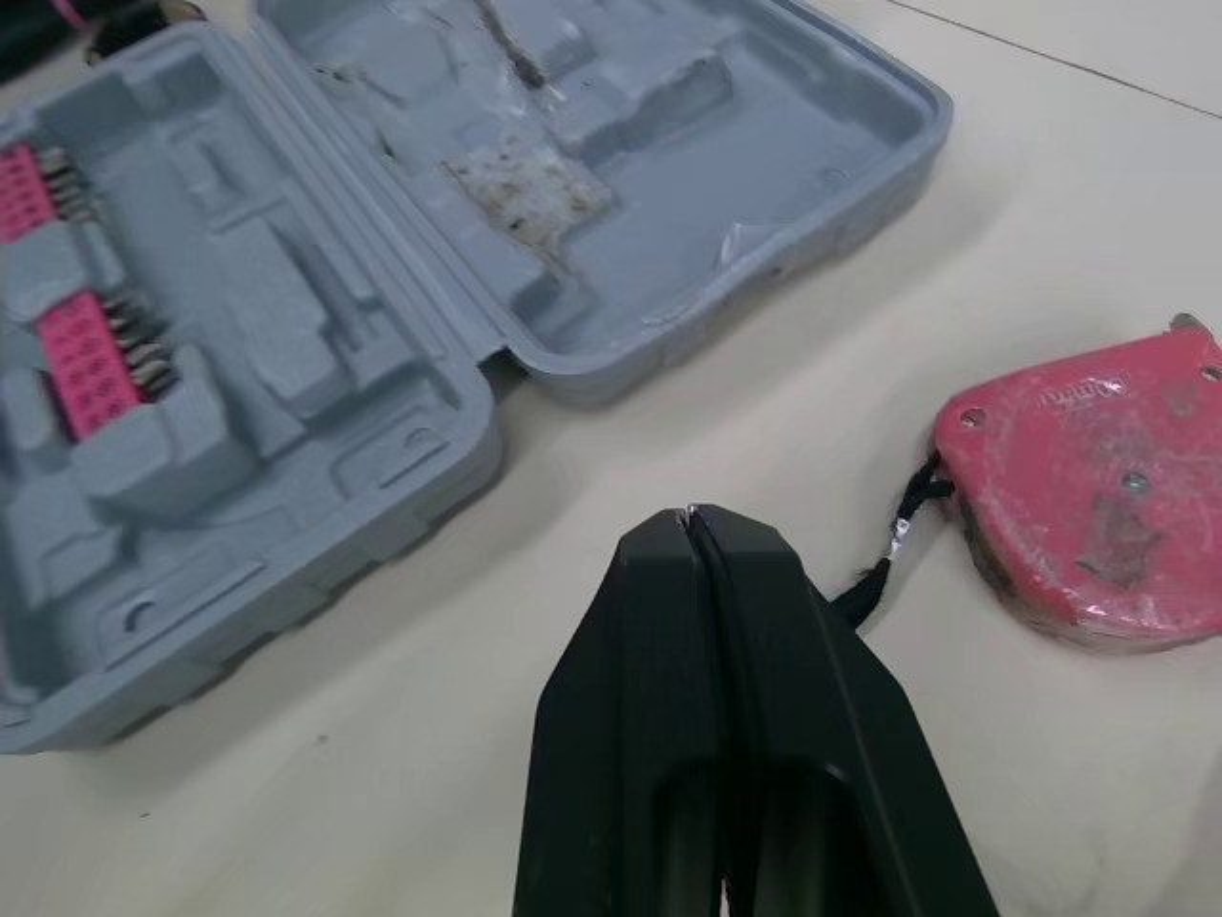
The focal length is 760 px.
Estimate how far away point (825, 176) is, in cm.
19.5
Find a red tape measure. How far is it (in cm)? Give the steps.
Pixel: (1100, 497)
Edges: (1075, 356), (1075, 640)
Span in pixels = 640 - 356 = 284 px
True span ≈ 5.5 cm
Depth = focal length * true span / span in pixels = 760 * 5.5 / 284 = 14.7 cm
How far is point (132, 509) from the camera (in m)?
0.171
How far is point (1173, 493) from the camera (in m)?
0.136
